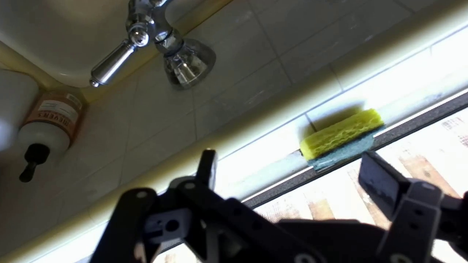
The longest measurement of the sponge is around 7.4 cm.
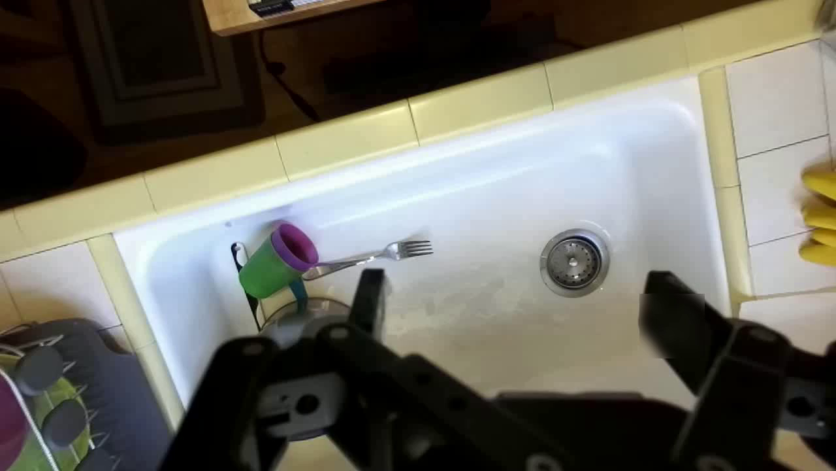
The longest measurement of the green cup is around 11.5 cm.
